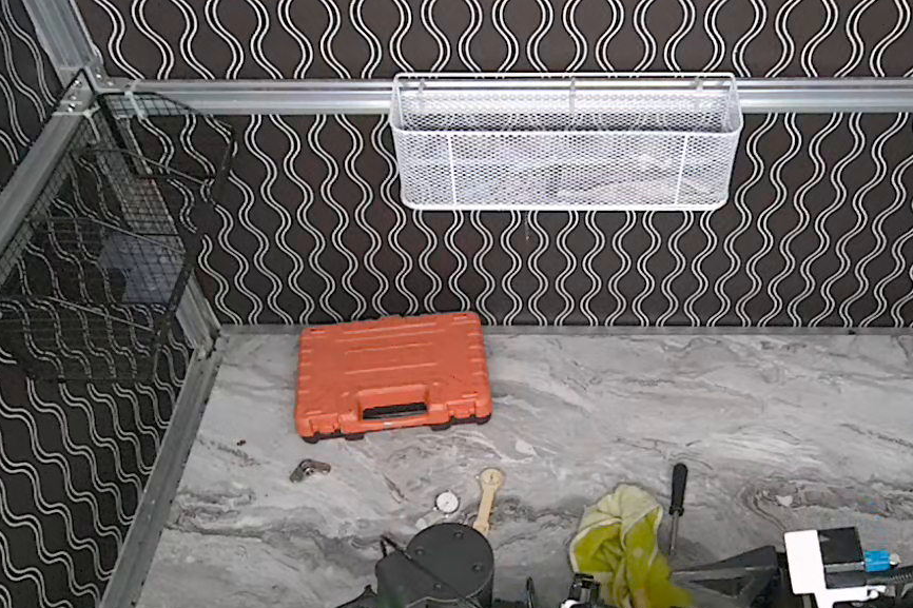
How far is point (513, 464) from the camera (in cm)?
108.3
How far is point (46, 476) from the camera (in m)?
0.88
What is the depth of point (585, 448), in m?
1.10
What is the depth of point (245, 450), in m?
1.09
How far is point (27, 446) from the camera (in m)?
0.86
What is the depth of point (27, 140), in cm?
85.7
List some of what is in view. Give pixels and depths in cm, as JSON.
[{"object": "black wire basket", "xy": [86, 270], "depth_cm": 96.3}, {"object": "red plastic tool case", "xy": [428, 372], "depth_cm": 111.7}]
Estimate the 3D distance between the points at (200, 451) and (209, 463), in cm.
3.1
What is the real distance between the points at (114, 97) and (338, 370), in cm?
42.4
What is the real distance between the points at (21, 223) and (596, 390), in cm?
72.5
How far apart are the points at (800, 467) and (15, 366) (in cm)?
93.2
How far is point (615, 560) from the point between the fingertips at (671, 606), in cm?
38.3
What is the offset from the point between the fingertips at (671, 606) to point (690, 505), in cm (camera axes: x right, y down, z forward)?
10.3, -2.0, 46.2
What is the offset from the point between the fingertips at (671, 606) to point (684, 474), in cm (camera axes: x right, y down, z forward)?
9.9, -5.9, 48.1
